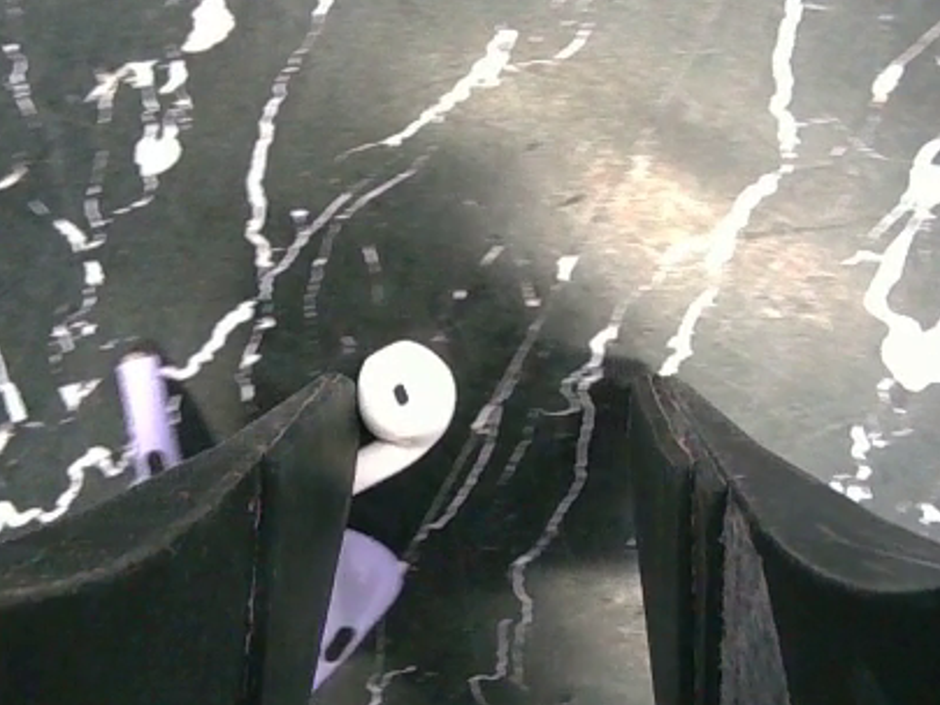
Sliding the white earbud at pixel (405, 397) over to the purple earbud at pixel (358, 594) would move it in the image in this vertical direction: down.
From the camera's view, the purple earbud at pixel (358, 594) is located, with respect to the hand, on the left.
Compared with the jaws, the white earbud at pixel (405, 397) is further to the left in the image.
